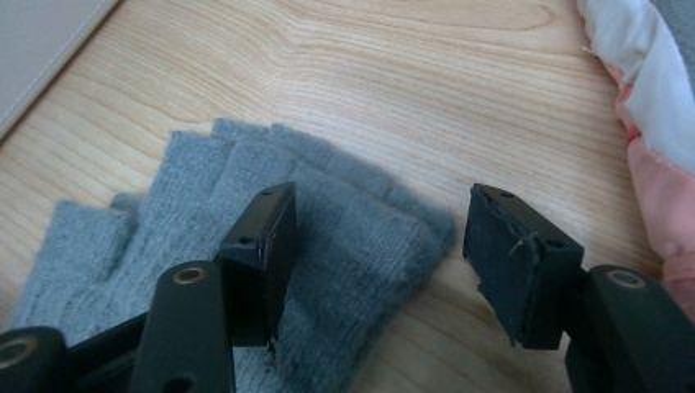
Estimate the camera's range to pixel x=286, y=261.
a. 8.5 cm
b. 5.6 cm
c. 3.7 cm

a

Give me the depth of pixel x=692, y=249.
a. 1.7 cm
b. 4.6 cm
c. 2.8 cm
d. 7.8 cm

d

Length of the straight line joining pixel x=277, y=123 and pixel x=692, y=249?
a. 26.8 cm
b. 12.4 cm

b

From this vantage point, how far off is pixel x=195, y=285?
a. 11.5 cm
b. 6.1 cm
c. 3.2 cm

b

